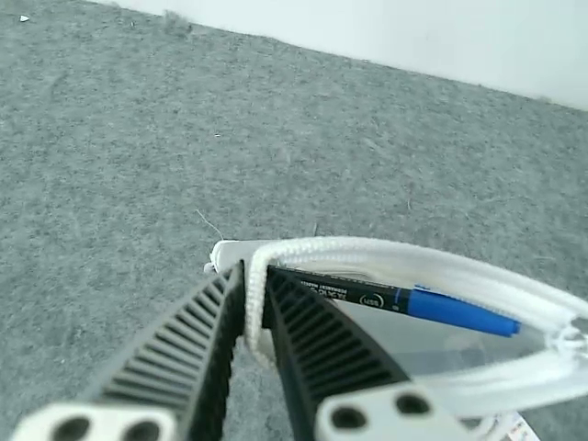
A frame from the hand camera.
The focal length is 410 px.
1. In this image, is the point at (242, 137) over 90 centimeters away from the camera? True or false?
False.
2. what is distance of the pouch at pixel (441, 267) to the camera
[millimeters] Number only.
147
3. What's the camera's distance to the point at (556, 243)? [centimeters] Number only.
32.8
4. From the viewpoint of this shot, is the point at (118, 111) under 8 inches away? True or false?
False.
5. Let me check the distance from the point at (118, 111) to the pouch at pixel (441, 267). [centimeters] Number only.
31.9
